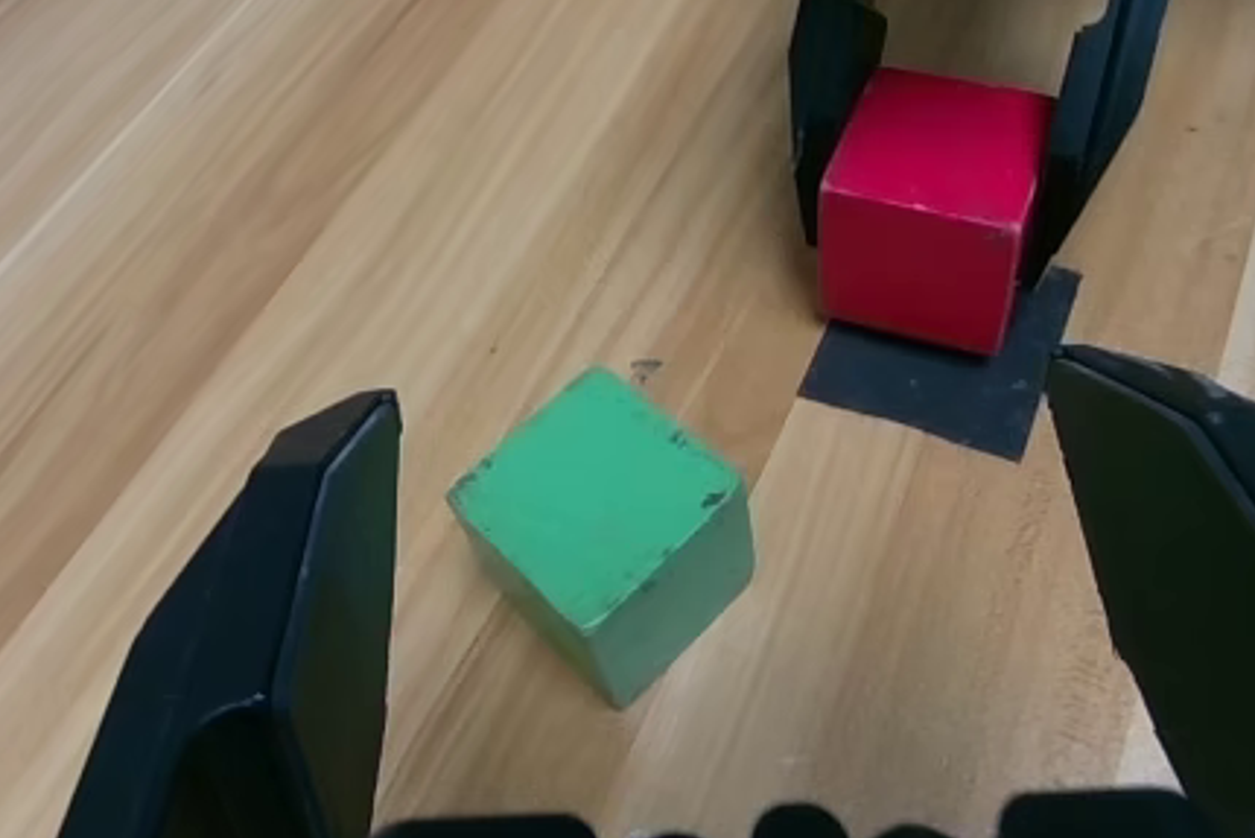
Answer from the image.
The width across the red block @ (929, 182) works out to 39 mm.
